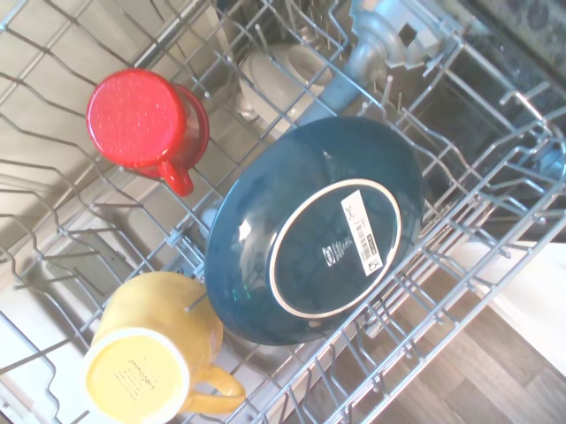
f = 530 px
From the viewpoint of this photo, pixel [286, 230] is 38.5 cm away.
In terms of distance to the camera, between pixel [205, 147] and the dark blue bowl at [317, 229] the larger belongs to pixel [205, 147].
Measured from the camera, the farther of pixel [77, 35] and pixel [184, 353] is pixel [77, 35].
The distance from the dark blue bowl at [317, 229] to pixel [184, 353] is 13.3 cm.
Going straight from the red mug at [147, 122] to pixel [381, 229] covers 20.6 cm.
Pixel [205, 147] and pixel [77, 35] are 14.0 cm apart.
